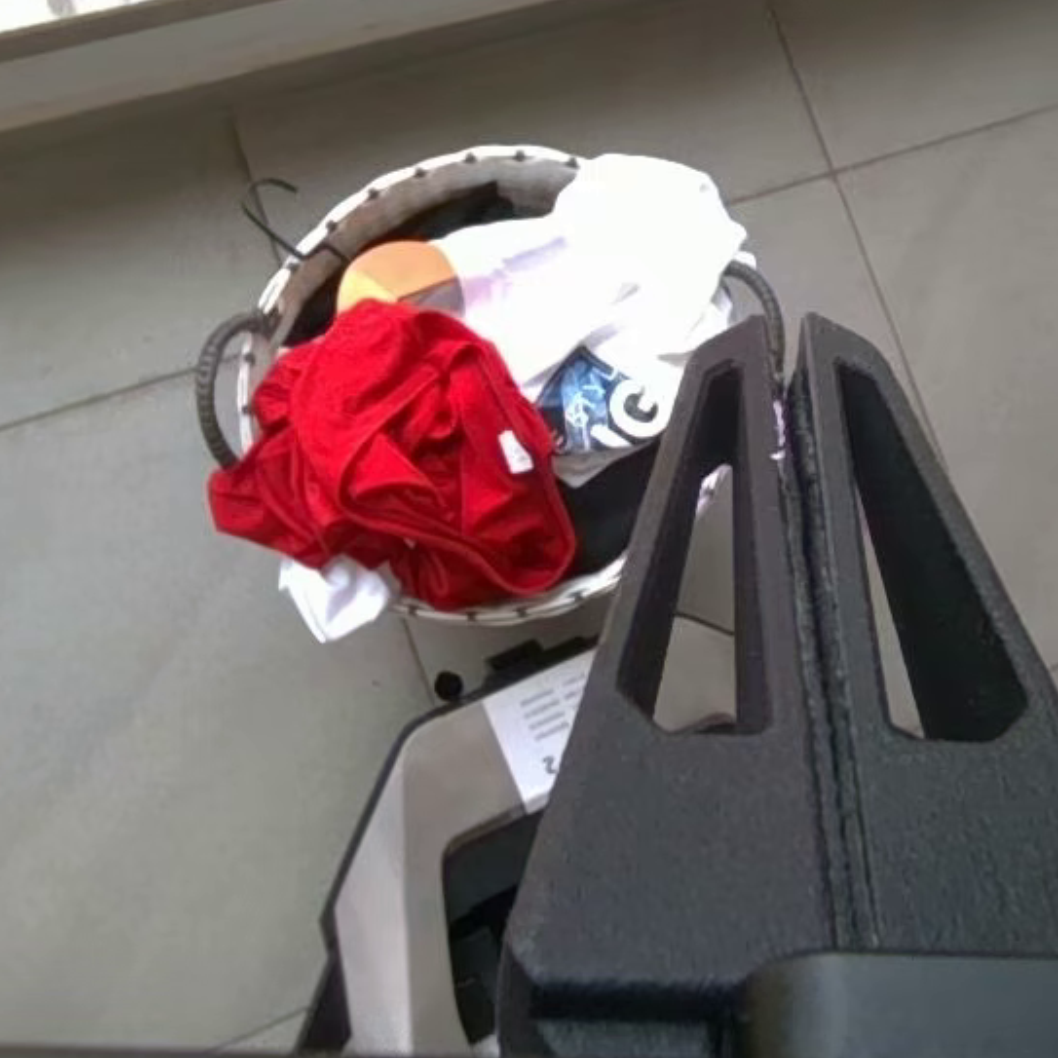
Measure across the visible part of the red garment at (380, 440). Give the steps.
True size ~ 22.8 cm
Endpoints: (255, 399), (560, 499)
Size in the image = sqrt((560 - 255)**2 + (499 - 399)**2) = 321 px
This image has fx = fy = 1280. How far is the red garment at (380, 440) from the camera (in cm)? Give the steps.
Distance from the camera = focal length * true size / size in the image = 1280 * 22.8 / 321 = 90.9 cm
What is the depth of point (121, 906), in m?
1.196
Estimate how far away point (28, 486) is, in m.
1.218
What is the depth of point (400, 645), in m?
1.289
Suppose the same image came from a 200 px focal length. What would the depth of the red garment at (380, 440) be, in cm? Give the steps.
Distance from the camera = focal length * true size / size in the image = 200 * 22.8 / 321 = 14.2 cm
